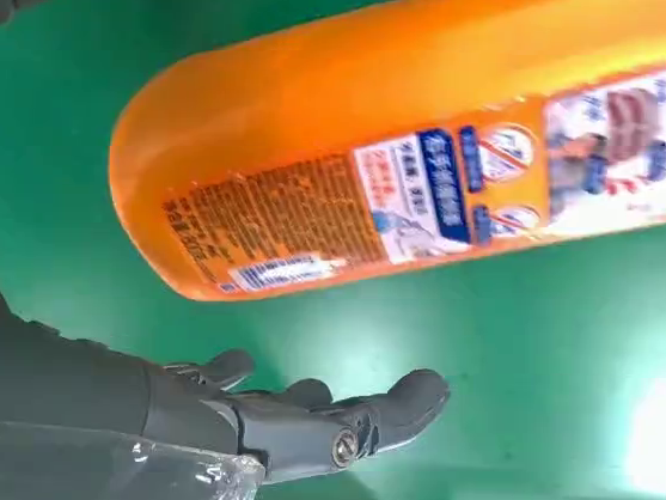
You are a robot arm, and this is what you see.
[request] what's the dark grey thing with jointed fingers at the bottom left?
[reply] it's a robot hand.
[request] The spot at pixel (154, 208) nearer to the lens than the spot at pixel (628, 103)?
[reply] nope
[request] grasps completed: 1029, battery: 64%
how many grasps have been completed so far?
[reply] 1029 grasps have been completed.
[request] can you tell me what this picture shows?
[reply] a dark grey robot hand sits below a big orange bottle with printed labels, over a shiny green surface.
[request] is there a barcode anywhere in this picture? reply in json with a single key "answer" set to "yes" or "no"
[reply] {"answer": "yes"}
